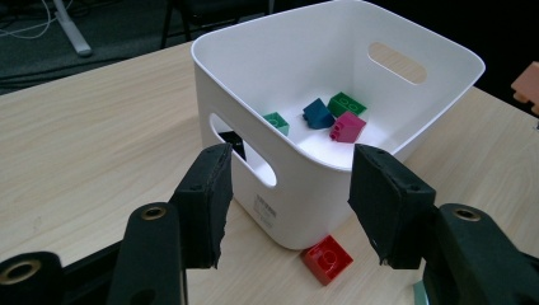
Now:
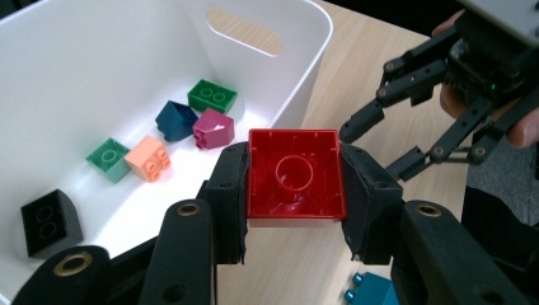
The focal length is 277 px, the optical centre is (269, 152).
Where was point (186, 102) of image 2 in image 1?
[326, 104]
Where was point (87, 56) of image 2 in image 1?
[292, 50]
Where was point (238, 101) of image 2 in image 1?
[365, 114]
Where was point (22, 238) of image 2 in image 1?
hidden
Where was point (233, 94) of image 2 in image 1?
[363, 108]
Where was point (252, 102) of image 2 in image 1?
[376, 118]
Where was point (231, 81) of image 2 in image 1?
[363, 99]
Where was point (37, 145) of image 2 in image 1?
[243, 96]
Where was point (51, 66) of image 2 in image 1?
[276, 48]
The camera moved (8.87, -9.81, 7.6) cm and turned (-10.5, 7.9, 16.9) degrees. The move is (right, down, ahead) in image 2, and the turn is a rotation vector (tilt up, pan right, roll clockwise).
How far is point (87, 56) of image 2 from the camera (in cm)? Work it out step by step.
Match in image 1: (292, 50)
Lens distortion: small
Without the rotation = (292, 50) rotated by (10.5, -7.9, -16.9) degrees = (213, -9)
Disparity in x = 213 - 87 = 126 px
Pixels from centre = 213 - 269 = -56 px
Depth = (focal length * move right - pixels from centre * move ahead) / disparity = (277 * 8.87 - (-56) * 7.6) / 126 = (2456.99 - (-425.6)) / 126 = 2882.59 / 126 = 22.9 cm
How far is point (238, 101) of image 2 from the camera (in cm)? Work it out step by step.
Match in image 1: (365, 114)
Lens distortion: small
Without the rotation = (365, 114) rotated by (10.5, -7.9, -16.9) degrees = (305, 42)
Disparity in x = 305 - 238 = 67 px
Pixels from centre = 305 - 269 = 36 px
Depth = (focal length * move right - pixels from centre * move ahead) / disparity = (277 * 8.87 - 36 * 7.6) / 67 = (2456.99 - 273.6) / 67 = 2183.39 / 67 = 32.6 cm
